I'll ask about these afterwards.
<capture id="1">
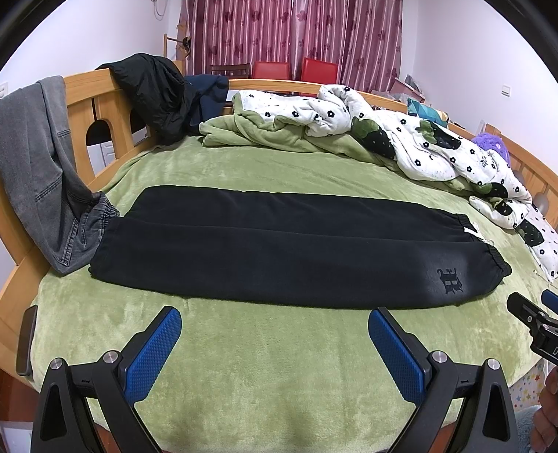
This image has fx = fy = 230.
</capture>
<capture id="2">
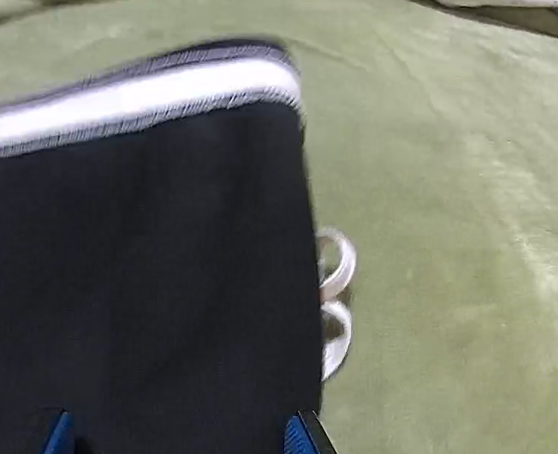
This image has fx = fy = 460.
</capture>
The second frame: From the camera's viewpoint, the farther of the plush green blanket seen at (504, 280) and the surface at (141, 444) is the plush green blanket seen at (504, 280).
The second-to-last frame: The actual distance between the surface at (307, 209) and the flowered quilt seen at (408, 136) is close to 62.2 cm.
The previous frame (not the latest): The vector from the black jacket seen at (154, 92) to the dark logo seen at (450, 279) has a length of 101.5 cm.
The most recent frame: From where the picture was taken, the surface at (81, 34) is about 51.1 cm away.
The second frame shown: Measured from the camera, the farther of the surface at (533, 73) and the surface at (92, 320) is the surface at (533, 73).
